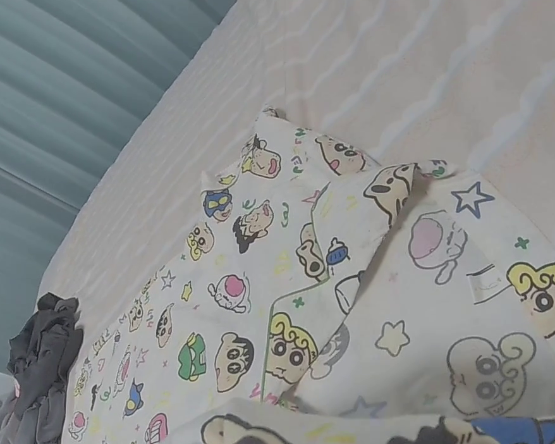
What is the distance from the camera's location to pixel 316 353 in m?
0.20

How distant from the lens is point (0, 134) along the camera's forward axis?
1.22 meters

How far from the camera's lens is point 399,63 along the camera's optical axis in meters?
0.30

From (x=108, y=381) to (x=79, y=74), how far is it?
1426mm

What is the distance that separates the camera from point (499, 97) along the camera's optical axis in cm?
20.8

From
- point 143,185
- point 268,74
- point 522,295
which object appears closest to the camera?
point 522,295

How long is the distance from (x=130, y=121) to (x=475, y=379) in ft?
5.46

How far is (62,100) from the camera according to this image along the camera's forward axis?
1295 mm

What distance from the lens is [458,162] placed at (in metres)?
0.21

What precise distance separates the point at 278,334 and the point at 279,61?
428mm

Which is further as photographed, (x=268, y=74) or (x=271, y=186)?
(x=268, y=74)

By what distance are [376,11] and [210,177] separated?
28.4 cm

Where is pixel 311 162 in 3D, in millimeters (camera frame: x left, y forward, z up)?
(-29, 279, 50)

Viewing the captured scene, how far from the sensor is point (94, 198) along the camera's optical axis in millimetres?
1175

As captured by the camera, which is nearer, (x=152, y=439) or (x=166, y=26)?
(x=152, y=439)

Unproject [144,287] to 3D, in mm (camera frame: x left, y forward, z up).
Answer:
(183, 422, -88)

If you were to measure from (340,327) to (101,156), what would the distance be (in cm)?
163.8

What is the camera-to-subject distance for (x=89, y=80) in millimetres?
1306

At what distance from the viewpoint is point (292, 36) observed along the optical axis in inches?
19.19

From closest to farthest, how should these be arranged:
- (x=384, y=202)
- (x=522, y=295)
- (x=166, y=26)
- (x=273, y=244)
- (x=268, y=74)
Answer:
1. (x=522, y=295)
2. (x=384, y=202)
3. (x=273, y=244)
4. (x=268, y=74)
5. (x=166, y=26)

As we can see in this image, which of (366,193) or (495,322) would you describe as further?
(366,193)

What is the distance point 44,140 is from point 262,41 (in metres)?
1.31

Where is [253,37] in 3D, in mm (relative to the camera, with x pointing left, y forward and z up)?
(44, 674, 403)
